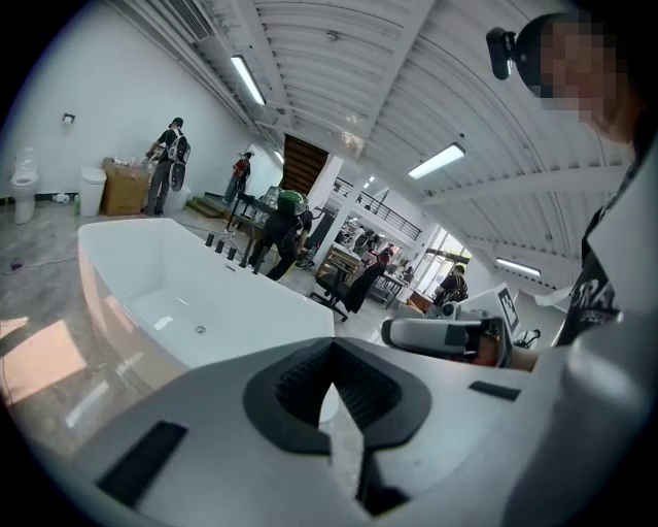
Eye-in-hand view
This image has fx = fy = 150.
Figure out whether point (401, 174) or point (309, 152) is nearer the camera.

point (401, 174)

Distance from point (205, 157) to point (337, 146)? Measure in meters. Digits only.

2.78

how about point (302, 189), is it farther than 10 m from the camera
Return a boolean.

False

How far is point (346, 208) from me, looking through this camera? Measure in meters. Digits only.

3.00

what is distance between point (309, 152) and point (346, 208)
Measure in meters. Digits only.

1.73

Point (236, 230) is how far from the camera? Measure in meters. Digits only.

2.83

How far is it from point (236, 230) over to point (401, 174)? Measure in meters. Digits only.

3.43

